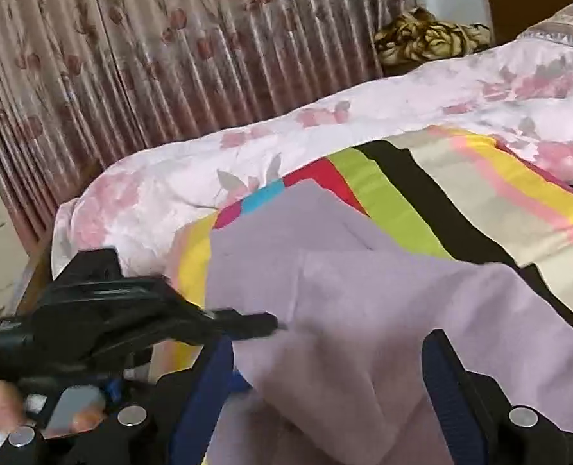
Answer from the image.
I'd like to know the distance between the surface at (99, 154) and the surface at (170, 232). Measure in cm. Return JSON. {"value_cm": 133.6}
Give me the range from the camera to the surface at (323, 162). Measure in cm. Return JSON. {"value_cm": 55.3}
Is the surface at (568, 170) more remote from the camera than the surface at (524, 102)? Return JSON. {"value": false}
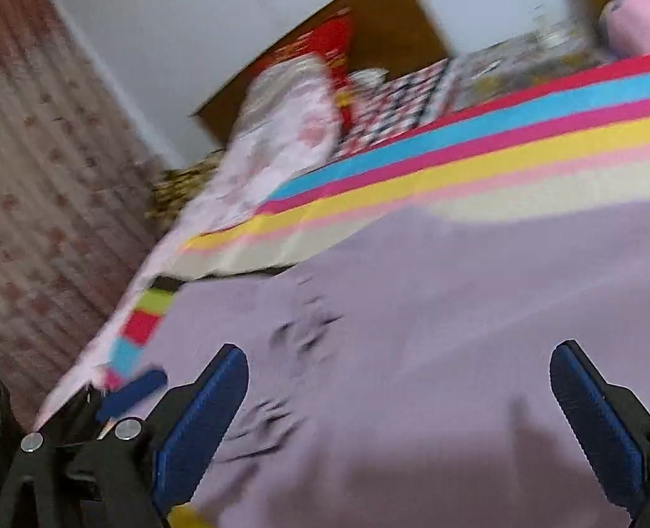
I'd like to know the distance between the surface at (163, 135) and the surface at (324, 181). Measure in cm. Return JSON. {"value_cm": 234.7}
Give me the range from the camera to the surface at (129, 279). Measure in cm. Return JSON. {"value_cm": 215.6}
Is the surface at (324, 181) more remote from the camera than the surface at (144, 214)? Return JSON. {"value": false}
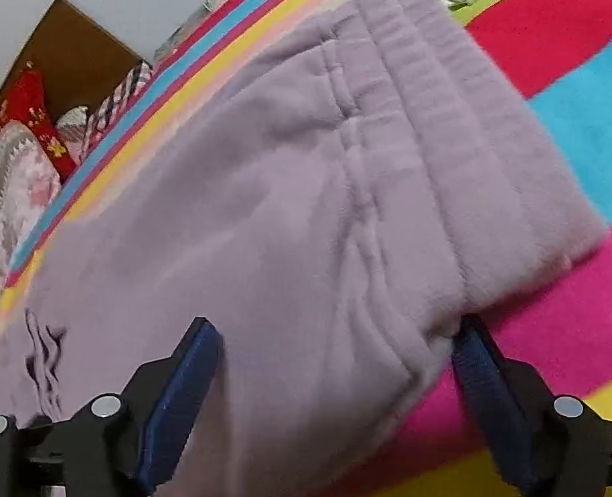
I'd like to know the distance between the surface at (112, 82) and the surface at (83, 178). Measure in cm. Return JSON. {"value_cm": 123.5}
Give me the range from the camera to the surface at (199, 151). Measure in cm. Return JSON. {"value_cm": 21.1}
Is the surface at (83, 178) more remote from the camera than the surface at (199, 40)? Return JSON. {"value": true}
